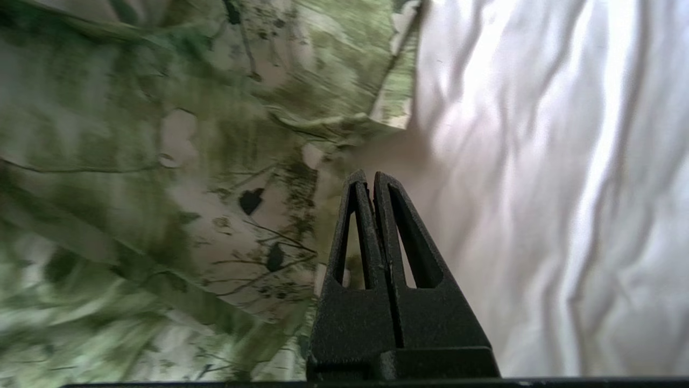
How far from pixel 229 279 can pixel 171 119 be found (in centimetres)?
10.6

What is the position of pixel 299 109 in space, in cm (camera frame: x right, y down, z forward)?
(-3.5, -6.3, 26.0)

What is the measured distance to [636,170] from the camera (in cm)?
26.2

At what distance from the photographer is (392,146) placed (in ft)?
0.910

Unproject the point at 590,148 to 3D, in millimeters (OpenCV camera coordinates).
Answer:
(190, -35, 264)

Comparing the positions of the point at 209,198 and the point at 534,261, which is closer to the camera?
the point at 209,198

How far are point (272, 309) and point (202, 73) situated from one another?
0.538ft

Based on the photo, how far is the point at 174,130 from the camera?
21.5cm

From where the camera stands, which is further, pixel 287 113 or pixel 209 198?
pixel 287 113

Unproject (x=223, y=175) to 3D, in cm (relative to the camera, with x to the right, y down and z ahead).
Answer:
(-7.7, -1.2, 21.7)

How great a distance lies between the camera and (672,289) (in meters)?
0.262

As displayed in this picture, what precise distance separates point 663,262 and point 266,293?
0.977 ft

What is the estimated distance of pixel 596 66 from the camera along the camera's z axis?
0.859 feet

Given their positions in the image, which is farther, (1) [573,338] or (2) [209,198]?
(1) [573,338]

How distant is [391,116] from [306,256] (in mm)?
127

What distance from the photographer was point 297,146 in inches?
9.44

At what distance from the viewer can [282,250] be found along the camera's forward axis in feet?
0.715

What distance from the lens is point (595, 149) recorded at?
0.865 ft

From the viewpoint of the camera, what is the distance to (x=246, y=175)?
224 millimetres

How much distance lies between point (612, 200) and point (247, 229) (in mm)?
272

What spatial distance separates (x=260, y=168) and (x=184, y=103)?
63mm
